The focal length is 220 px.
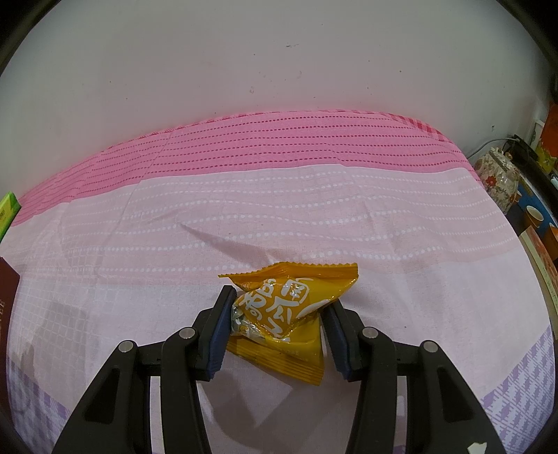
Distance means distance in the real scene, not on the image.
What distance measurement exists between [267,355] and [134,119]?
0.392 metres

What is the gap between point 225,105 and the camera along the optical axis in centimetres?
28.7

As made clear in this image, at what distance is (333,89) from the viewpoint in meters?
0.279

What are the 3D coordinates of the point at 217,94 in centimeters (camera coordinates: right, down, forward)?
(-9.6, -21.9, 27.1)

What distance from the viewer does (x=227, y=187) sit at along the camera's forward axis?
0.210 metres

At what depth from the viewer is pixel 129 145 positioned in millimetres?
277

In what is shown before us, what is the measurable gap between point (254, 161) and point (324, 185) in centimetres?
8.7

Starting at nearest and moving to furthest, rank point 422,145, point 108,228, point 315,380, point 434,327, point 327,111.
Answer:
point 315,380 < point 434,327 < point 108,228 < point 422,145 < point 327,111

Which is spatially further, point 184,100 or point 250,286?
point 184,100

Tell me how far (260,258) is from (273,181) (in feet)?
0.315

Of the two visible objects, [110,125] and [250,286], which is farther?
[110,125]

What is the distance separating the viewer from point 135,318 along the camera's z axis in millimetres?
123

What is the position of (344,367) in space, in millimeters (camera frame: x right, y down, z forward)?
(24, 49, 67)

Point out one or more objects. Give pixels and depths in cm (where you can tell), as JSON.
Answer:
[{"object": "yellow snack packet", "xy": [286, 311], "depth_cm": 9.3}, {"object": "floral pot", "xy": [497, 174]}]

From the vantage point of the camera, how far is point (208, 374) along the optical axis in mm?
62

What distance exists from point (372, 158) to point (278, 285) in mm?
227

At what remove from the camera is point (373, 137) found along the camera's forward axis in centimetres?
26.7

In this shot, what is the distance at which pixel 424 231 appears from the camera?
0.172m
